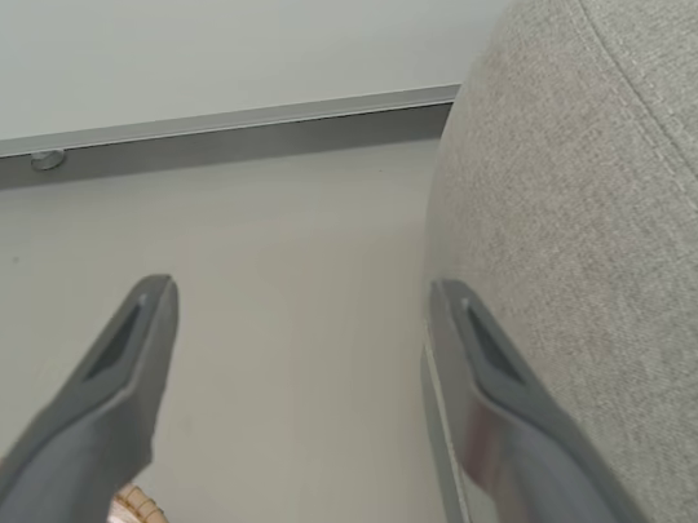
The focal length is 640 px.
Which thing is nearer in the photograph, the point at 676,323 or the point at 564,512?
the point at 564,512

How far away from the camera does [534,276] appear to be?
0.720 feet

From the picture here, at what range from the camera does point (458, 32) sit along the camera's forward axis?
0.582 metres

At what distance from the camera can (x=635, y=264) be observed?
0.183 meters

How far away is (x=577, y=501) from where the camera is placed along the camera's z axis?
0.071 meters

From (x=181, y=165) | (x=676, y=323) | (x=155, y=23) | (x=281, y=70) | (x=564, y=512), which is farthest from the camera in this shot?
(x=181, y=165)

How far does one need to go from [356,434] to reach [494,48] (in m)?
0.301

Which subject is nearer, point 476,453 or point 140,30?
point 476,453

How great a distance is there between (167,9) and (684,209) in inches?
18.49

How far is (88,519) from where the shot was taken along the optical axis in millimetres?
72

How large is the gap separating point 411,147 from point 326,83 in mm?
127

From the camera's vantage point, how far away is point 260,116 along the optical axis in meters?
0.622

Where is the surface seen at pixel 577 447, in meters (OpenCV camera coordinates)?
(0.026, 0.022, 0.078)

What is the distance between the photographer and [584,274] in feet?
0.649

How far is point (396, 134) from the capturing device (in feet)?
2.270

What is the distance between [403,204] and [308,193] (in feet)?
0.318

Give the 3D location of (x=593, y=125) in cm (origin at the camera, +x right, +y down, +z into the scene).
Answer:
(7.9, -4.4, 21.3)

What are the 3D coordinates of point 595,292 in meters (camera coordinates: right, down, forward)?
(0.071, 0.009, 0.192)

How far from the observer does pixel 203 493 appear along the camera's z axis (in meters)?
0.455

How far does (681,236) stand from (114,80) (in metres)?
0.523

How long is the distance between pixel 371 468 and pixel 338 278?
17.4 centimetres

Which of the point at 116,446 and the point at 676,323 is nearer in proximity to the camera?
the point at 116,446

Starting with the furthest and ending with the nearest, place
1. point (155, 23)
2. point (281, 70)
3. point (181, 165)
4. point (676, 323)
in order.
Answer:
point (181, 165), point (281, 70), point (155, 23), point (676, 323)
